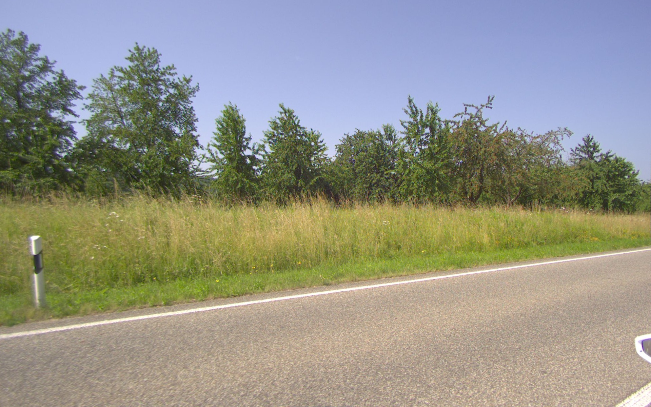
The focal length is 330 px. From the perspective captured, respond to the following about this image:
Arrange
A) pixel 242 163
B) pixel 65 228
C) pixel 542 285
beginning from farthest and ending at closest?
pixel 242 163 → pixel 65 228 → pixel 542 285

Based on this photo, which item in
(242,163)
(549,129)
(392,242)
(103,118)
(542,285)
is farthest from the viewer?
(549,129)

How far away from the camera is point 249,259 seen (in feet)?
25.7

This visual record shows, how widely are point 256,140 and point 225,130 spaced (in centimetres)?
314

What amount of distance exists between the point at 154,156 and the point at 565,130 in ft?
116

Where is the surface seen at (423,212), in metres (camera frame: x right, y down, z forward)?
(3.76, 0.26, 13.20)

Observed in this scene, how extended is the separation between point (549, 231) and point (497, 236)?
12.4 ft

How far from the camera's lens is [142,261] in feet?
22.4

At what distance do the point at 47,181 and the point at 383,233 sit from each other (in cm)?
1672

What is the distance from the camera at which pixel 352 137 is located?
1772 inches

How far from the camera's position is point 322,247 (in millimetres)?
9096

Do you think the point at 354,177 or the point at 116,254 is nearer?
the point at 116,254

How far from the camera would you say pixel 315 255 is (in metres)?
9.01

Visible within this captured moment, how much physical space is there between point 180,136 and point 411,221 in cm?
2019

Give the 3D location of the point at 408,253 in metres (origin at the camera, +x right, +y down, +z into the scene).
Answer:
(2.49, 1.41, 10.37)

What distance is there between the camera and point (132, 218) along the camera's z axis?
8.19m

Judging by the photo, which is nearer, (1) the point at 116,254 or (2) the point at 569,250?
(1) the point at 116,254

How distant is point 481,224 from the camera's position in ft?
44.5

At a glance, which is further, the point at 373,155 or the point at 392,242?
the point at 373,155

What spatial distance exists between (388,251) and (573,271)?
4533 millimetres

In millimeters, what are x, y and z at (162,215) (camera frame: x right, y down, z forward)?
(-4047, 218, 8161)

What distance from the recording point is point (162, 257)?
24.0 ft

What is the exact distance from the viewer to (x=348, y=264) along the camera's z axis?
7991 millimetres
